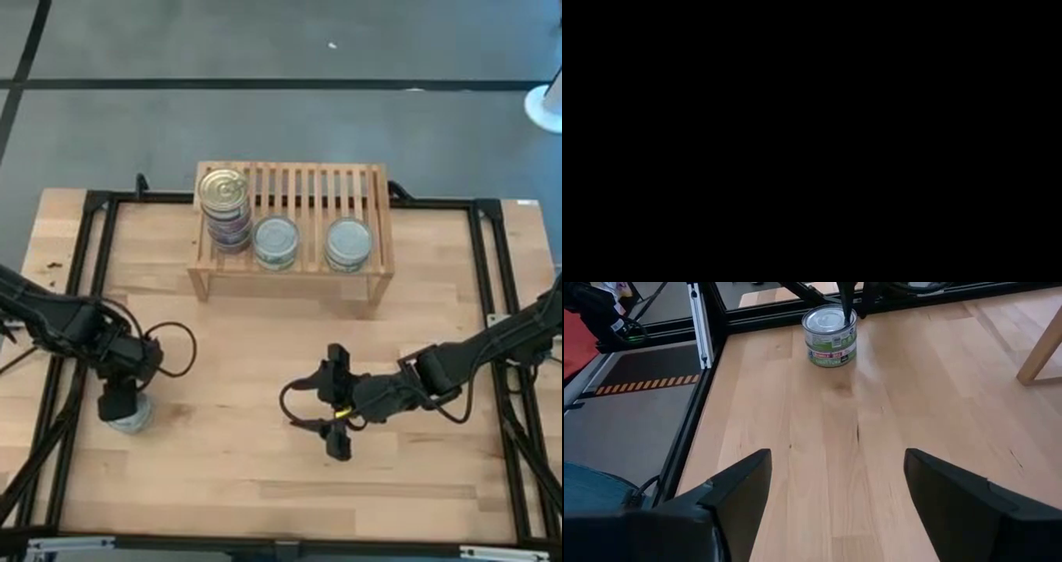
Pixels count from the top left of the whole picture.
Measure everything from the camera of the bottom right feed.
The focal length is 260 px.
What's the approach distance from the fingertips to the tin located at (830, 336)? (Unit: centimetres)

Around 30.6 centimetres

